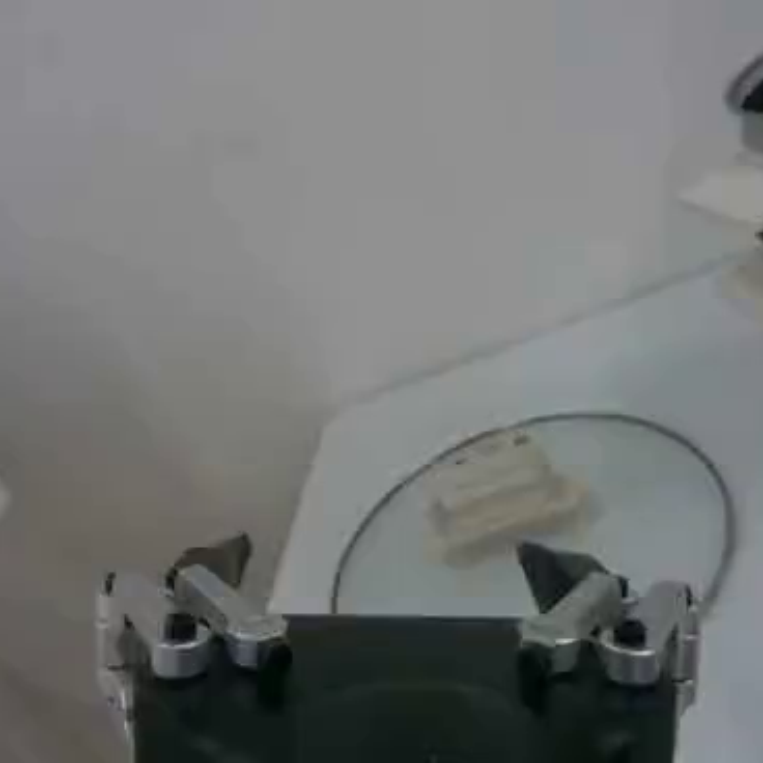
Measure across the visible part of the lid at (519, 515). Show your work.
Real size: about 28.0 cm
Opposite edges: (370, 515), (730, 515)
Apparent size = 730 - 370 = 360 px
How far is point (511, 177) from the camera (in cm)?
66.9
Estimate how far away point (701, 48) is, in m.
0.593
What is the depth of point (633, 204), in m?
0.664
